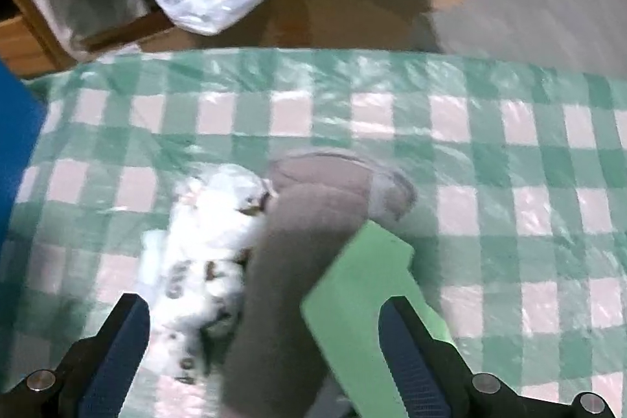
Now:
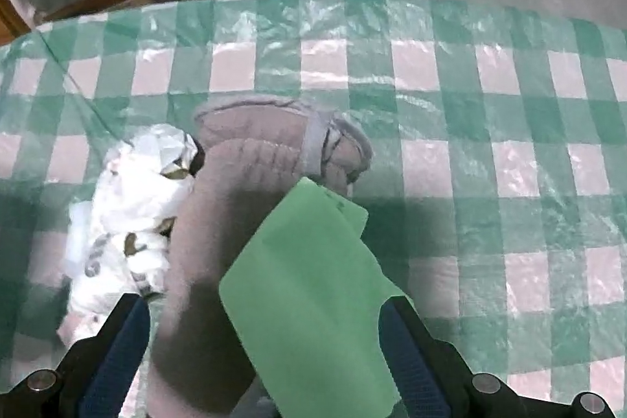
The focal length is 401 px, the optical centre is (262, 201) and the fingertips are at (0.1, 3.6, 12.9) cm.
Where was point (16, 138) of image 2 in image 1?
[82, 165]
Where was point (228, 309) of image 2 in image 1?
[313, 327]
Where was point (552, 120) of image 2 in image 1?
[564, 168]
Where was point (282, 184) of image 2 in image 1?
[348, 225]
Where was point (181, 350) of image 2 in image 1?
[256, 361]
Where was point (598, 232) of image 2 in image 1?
[601, 265]
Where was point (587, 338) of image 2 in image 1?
[590, 356]
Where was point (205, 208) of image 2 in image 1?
[282, 242]
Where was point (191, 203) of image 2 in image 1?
[268, 238]
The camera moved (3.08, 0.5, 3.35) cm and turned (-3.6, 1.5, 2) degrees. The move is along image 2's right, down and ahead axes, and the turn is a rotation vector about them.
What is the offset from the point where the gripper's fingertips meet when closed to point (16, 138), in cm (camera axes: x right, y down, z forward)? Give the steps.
In image 1: (82, 165)
Lens distortion: too large to triangulate
Estimated depth ~ 25.1 cm
Right of the camera ~ -18.0 cm
Down from the camera ~ -4.6 cm
Offset = (right, down, depth) - fingertips = (-18.0, -4.6, 25.1) - (0.1, 3.6, 12.9) = (-18.1, -8.2, 12.2) cm
Between the fingers? no
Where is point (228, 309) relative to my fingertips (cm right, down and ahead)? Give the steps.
In image 1: (313, 327)
Lens distortion: small
With the camera's turn undone = (313, 327) rotated by (3.6, -1.5, -2) degrees = (305, 298)
Disparity in x = 305 - 228 = 77 px
Pixels from centre = 305 - 262 = 43 px
Depth = (focal length * move right - pixels from centre * move ahead) / disparity = (401 * 3.08 - 43 * 3.35) / 77 = (1235.08 - 144.05) / 77 = 1091.03 / 77 = 14.2 cm
Right of the camera = (x - centre x) * depth / focal length = (228 - 262) * 14.2 / 401 = -1.2 cm
Down from the camera = (y - centre y) * depth / focal length = (309 - 201) * 14.2 / 401 = 3.8 cm
Offset = (right, down, depth) - fingertips = (-1.2, 3.8, 14.2) - (0.1, 3.6, 12.9) = (-1.3, 0.2, 1.3) cm
Between the fingers? maybe
